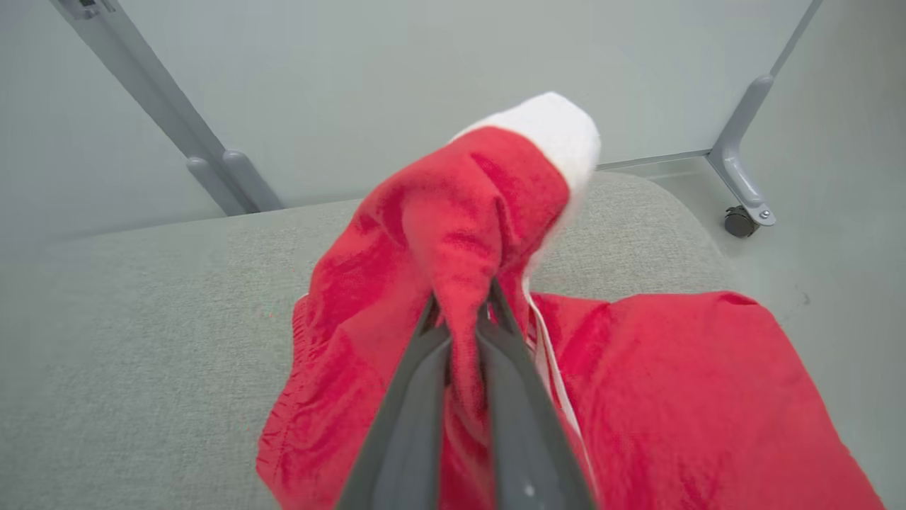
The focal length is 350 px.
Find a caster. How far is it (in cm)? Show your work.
Location: (740, 225)
Opposite edges: (727, 209), (750, 235)
Size in pixels = √((750 − 727)² + (235 − 209)²) = 35 px
True size ≈ 7.0 cm
Distance from the camera = focal length × true size ÷ size in pixels = 350 × 7.0 ÷ 35 = 70.0 cm
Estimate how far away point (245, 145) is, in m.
0.601
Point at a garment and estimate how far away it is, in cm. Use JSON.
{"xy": [687, 399], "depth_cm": 18.7}
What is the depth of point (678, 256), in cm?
28.1
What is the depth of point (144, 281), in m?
0.285
